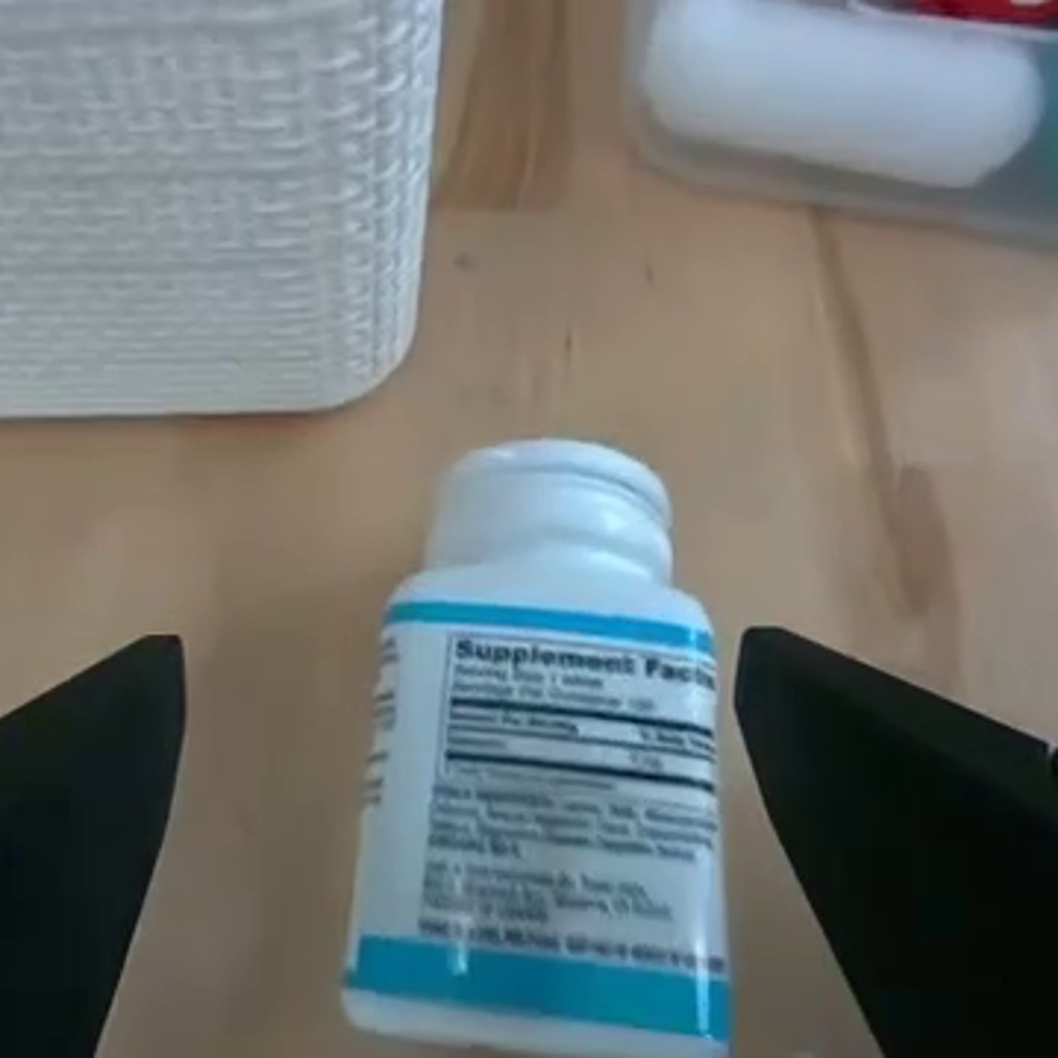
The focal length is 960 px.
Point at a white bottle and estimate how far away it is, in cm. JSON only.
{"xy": [539, 894], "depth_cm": 11.7}
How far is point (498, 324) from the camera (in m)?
0.20
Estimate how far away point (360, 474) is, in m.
0.19
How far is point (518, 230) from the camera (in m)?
0.22
